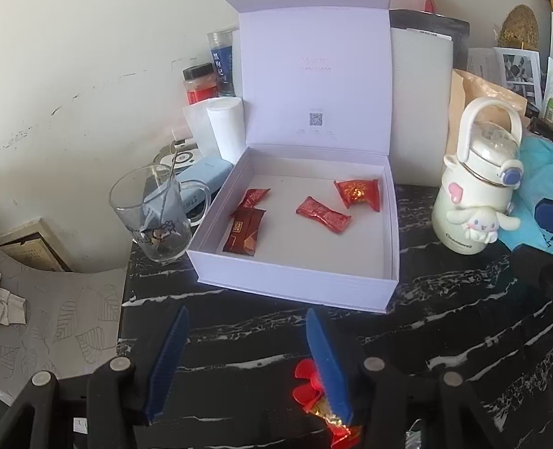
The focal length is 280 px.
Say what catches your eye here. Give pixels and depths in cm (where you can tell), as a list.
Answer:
- bench (463, 328): 24.7 cm
- white cartoon-dog flask (481, 187): 24.1 cm
- open lilac box (390, 255)
- loose sweet (317, 401): 20.0 cm
- glass mug (148, 224)

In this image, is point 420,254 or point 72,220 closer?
point 420,254

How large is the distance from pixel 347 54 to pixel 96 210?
27.77 inches

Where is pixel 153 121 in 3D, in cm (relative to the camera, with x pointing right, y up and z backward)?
(-26.5, 23.1, -54.5)

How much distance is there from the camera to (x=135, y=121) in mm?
532

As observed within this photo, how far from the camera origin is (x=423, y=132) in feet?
1.207

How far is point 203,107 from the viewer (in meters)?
0.418

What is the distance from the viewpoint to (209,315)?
0.293m

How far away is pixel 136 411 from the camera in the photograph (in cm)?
5.5

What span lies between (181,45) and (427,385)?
604mm

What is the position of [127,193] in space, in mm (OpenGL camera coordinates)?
(-188, 41, -319)

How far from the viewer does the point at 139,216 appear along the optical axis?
0.917ft

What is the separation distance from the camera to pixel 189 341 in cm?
27.1

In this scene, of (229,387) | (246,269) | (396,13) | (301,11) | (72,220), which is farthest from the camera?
(72,220)

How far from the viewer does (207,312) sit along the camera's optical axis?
296 millimetres

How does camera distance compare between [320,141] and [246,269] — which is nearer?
[246,269]

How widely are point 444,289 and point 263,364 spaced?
0.741ft

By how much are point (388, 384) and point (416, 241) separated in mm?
314
